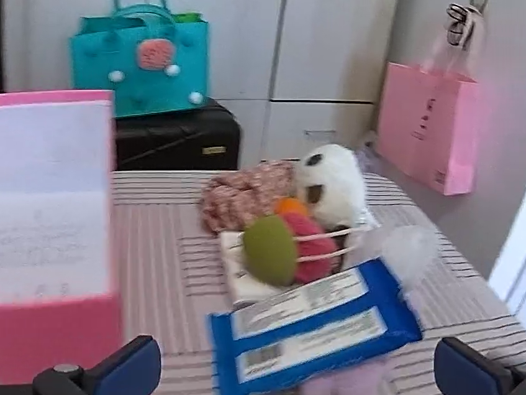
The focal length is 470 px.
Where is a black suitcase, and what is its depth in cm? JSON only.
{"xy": [202, 137], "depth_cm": 98.5}
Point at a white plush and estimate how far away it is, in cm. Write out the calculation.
Position in the image: (330, 180)
Edges: (324, 145), (337, 227)
Span in pixels = √((337 - 324)² + (227 - 145)²) = 83 px
Real span ≈ 8.0 cm
Depth = focal length × real span / span in pixels = 470 × 8.0 / 83 = 45.3 cm
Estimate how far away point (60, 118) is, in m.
0.38
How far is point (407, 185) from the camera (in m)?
1.24
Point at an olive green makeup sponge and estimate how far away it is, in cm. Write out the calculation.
Position in the image: (267, 244)
Edges: (266, 215), (274, 285)
Span in pixels = √((274 - 266)² + (285 - 215)²) = 70 px
Real span ≈ 5.1 cm
Depth = focal length × real span / span in pixels = 470 × 5.1 / 70 = 34.2 cm
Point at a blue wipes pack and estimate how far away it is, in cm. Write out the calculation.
Position in the image: (351, 317)
Edges: (215, 364), (402, 295)
Span in pixels = √((402 - 215)² + (364 - 295)²) = 199 px
Real span ≈ 12.6 cm
Depth = focal length × real span / span in pixels = 470 × 12.6 / 199 = 29.8 cm
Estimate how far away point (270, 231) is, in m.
0.34
